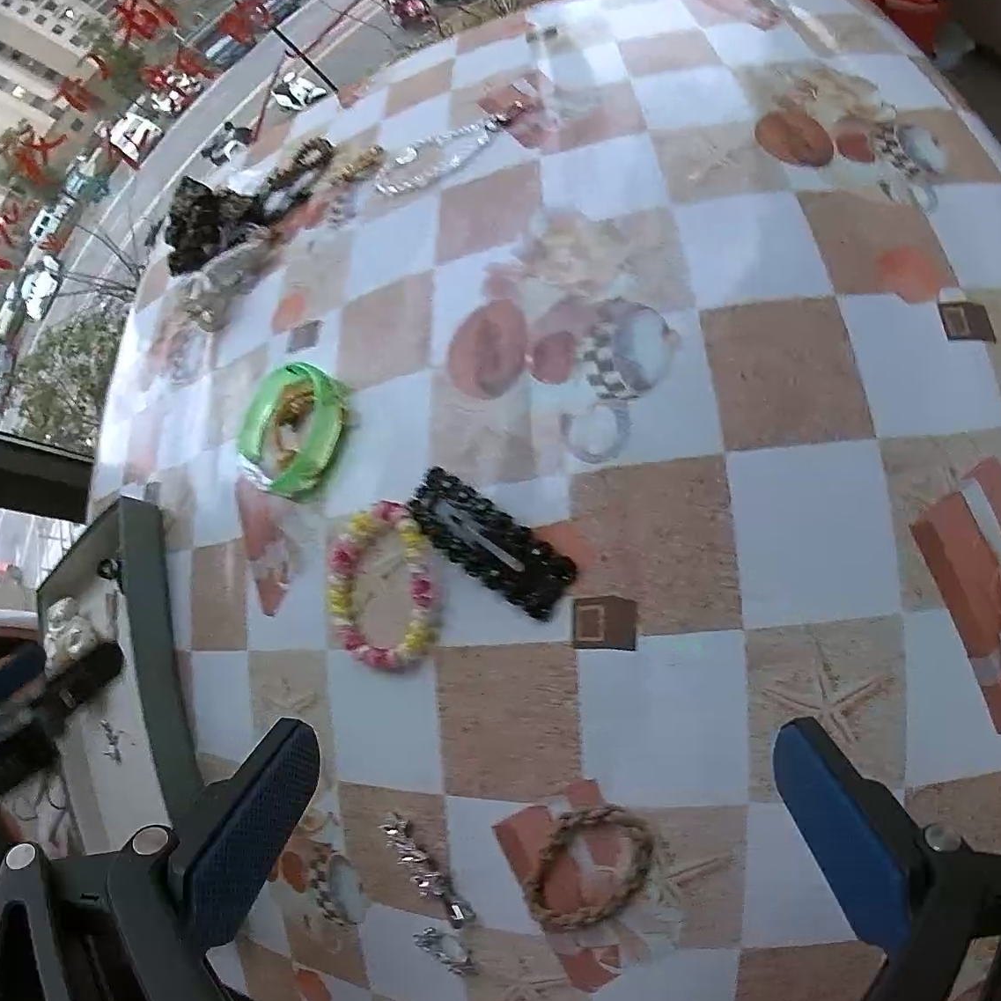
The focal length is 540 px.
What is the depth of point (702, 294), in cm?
20.7
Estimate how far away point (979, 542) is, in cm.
15.8
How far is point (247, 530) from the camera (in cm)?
28.6
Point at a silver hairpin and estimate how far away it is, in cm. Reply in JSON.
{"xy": [428, 868], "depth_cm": 21.8}
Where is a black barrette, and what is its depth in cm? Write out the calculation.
Pixel: (494, 555)
Endpoints: (466, 575), (510, 515)
Span in the image = sqrt((510 - 466)**2 + (575 - 515)**2) = 74 px
Real span ~ 3.1 cm
Distance = focal length * real span / span in the image = 540 * 3.1 / 74 = 22.6 cm
